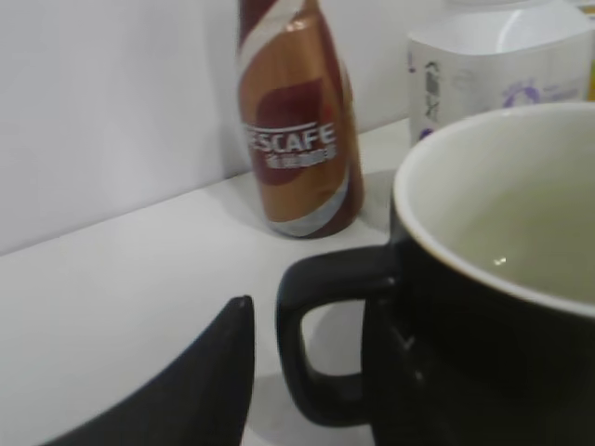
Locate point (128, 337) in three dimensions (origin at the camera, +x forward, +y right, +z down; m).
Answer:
(0.200, -0.073, 0.057)

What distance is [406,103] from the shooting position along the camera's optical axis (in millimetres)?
357

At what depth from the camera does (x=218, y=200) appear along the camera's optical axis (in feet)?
0.952

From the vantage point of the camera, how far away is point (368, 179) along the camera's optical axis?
11.31 inches

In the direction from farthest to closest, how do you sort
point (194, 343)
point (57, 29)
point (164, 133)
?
point (164, 133), point (57, 29), point (194, 343)

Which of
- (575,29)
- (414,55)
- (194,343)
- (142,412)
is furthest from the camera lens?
(414,55)

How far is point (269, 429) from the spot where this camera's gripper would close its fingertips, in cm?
5.1

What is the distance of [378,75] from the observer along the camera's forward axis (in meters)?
0.335

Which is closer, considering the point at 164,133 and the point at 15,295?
the point at 15,295

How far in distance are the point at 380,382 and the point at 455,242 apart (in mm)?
46

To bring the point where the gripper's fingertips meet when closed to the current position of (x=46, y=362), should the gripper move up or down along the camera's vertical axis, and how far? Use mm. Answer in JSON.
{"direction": "down", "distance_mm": 30}

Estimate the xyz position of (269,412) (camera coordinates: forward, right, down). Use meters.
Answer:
(0.157, -0.010, 0.070)

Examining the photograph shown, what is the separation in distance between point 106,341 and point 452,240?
0.506 feet

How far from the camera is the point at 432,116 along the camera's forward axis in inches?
7.46

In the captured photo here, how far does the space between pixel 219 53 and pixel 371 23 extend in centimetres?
11.0

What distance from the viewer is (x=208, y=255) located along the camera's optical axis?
24.1 centimetres

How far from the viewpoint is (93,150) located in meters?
0.270

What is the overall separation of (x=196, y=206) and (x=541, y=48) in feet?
0.664

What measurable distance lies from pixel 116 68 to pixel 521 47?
203 millimetres

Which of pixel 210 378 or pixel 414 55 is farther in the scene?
pixel 414 55

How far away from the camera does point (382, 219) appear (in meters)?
0.244

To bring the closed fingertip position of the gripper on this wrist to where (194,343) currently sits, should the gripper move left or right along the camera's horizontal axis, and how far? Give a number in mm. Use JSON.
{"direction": "left", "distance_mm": 23}

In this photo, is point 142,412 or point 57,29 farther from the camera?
point 57,29

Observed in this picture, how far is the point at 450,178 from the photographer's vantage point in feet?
0.385

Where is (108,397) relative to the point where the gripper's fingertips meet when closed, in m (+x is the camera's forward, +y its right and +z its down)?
(0.055, -0.074, 0.036)

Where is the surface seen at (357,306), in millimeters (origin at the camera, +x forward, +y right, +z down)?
(194, 25, 42)

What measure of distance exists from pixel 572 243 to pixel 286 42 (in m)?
0.131
